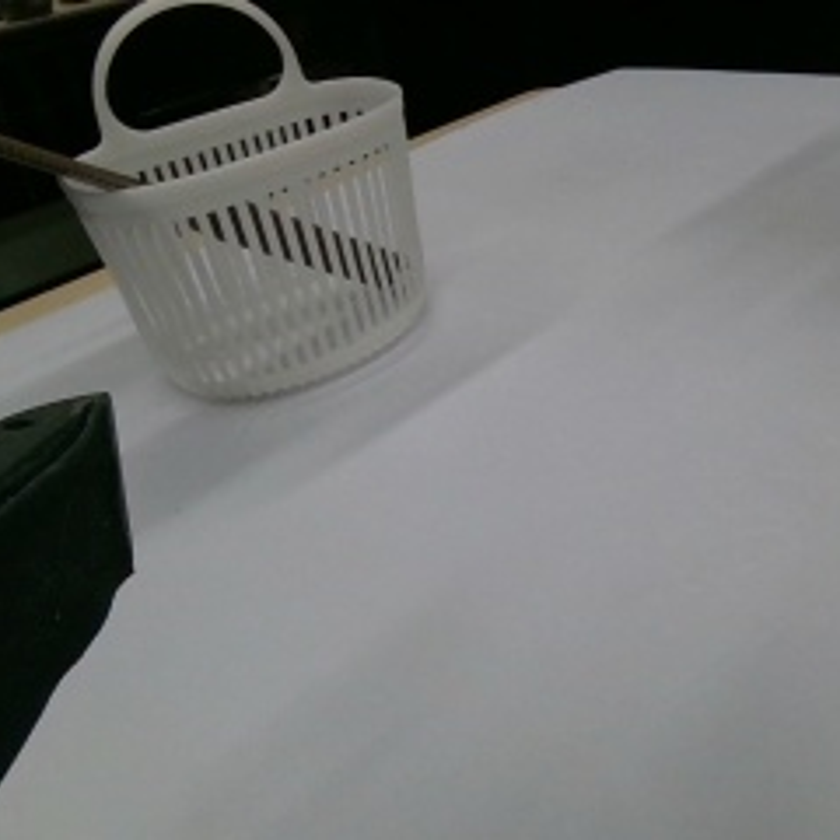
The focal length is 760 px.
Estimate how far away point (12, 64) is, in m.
0.966
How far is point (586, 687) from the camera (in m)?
0.183
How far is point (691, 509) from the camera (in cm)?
22.7
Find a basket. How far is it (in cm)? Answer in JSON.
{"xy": [257, 246], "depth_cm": 27.9}
